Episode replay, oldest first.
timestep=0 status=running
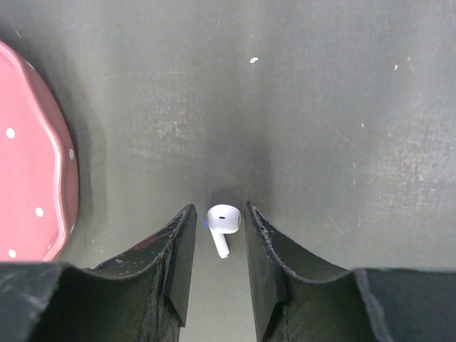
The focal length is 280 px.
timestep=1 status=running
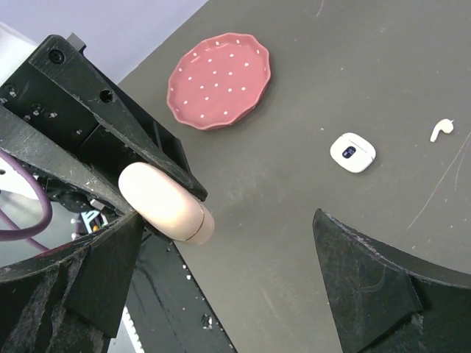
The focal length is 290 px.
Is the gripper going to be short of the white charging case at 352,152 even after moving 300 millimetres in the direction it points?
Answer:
nope
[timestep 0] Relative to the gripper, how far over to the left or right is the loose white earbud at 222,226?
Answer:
right by 1 millimetre
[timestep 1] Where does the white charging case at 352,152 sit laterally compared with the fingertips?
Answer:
right by 158 millimetres
